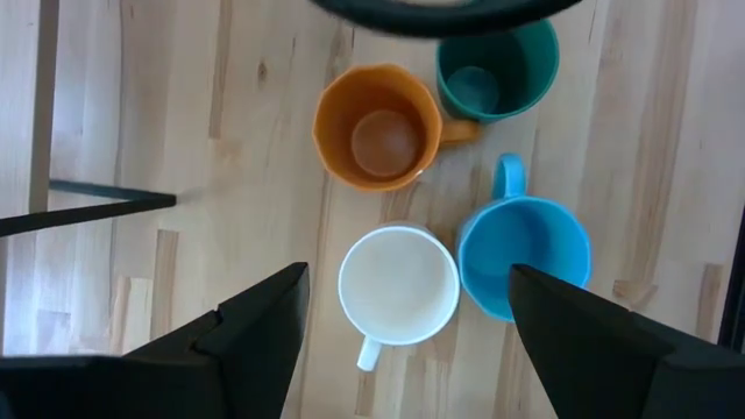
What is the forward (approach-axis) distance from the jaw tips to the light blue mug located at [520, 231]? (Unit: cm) 22.0
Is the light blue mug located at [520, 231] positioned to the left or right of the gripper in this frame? right
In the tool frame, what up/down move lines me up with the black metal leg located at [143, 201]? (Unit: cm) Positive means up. -4.6
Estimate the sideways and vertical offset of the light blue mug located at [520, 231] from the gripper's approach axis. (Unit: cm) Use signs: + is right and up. (12.1, -7.7)
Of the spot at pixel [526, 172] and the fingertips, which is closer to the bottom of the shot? the fingertips
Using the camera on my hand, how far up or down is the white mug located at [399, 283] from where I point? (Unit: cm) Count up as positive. -9.7
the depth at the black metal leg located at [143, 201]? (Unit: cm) 32.4
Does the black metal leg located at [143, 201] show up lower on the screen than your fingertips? no
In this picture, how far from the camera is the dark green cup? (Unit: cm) 32.4
